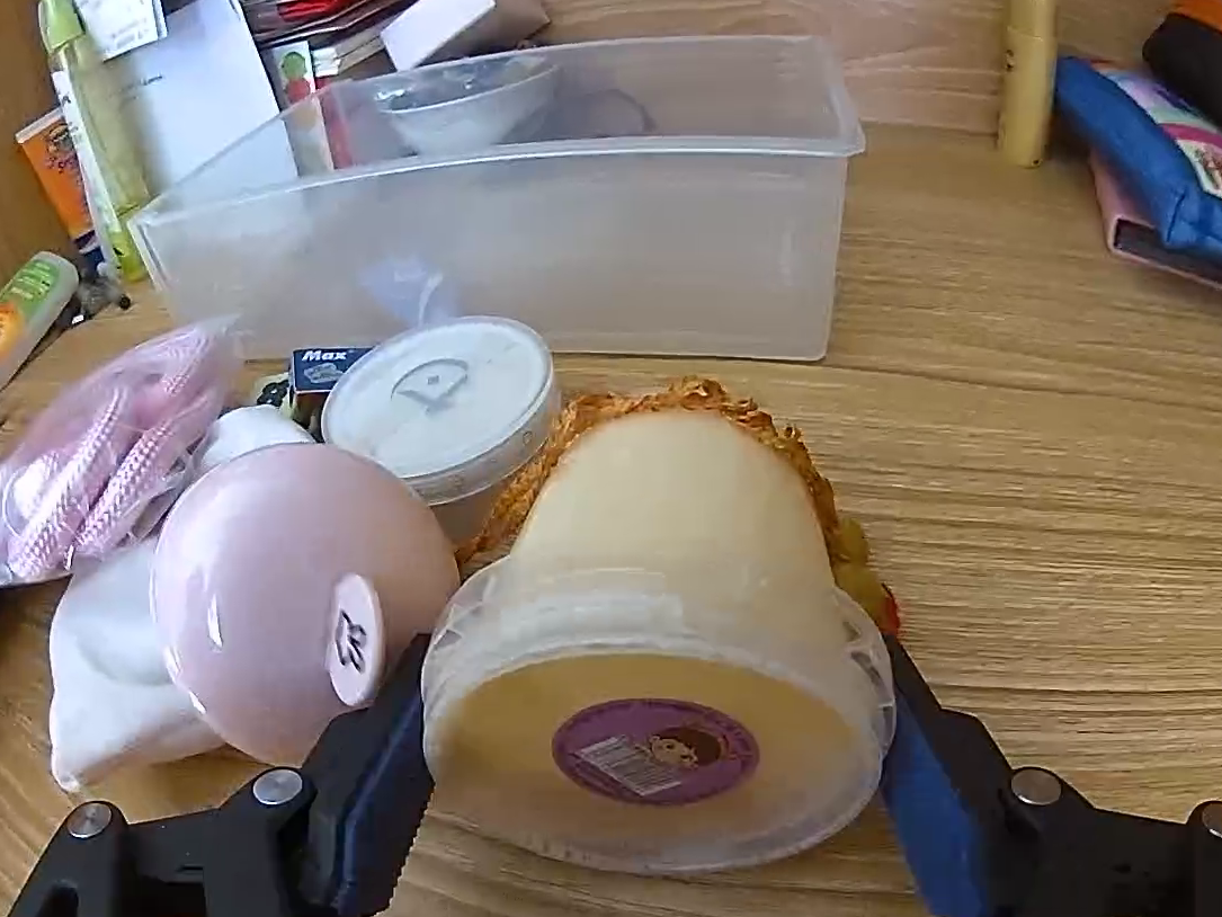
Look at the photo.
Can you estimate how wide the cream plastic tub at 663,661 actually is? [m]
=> 0.06 m
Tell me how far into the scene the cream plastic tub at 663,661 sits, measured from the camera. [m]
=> 0.07 m
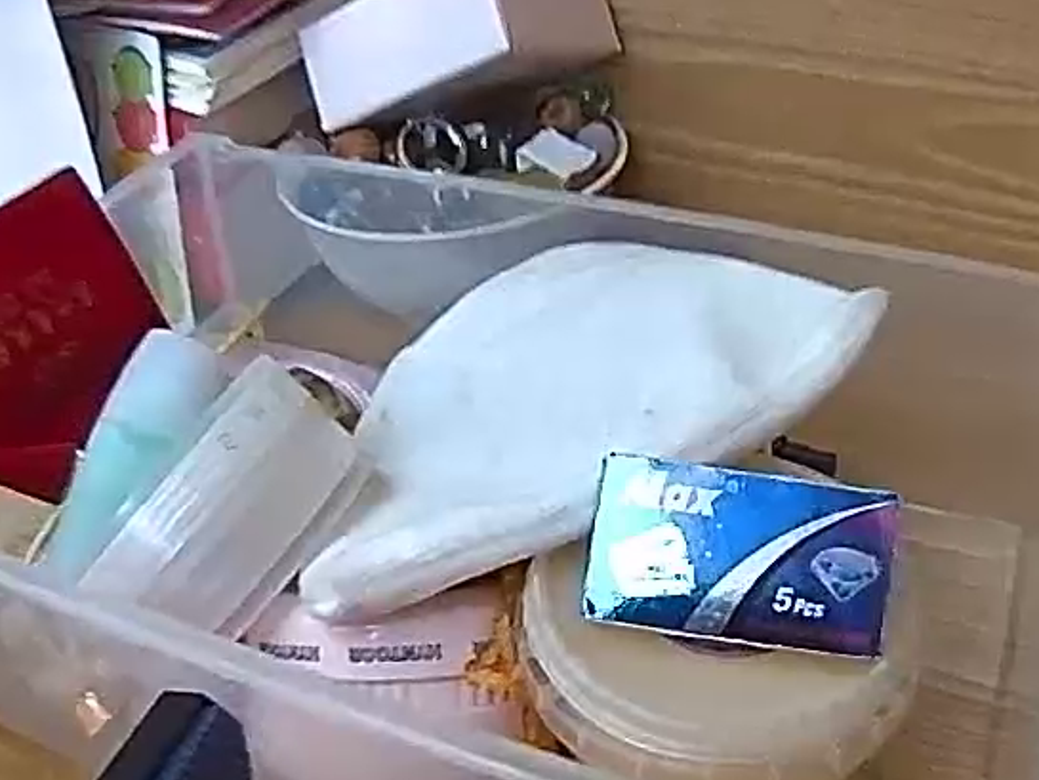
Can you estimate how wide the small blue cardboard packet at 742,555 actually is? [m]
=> 0.03 m
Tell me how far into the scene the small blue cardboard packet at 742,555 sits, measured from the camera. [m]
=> 0.18 m
